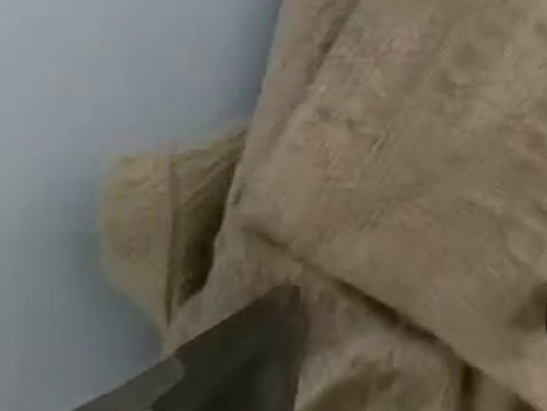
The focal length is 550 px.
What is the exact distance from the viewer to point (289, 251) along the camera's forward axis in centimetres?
11.2

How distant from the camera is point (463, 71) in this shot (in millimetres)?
111

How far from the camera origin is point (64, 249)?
0.13 meters

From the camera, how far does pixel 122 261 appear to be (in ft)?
0.40

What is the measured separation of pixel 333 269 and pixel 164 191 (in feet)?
0.13

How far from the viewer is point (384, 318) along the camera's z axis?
0.11 metres

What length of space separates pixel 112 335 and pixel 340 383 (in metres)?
0.05

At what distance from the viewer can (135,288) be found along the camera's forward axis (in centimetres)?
12.2

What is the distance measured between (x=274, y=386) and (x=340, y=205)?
0.04 meters

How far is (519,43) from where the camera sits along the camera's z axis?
111 millimetres

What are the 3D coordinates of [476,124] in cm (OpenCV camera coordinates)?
(4.3, -1.7, 11.1)

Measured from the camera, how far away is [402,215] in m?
0.11

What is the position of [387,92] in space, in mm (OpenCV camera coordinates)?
(24, -23, 111)

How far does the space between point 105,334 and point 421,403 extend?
73 millimetres

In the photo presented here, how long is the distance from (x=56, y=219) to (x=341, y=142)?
2.59 inches

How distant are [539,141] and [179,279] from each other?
83 millimetres

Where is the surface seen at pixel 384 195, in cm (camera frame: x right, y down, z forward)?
(2.3, -0.2, 11.1)

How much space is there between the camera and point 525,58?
11.1 centimetres
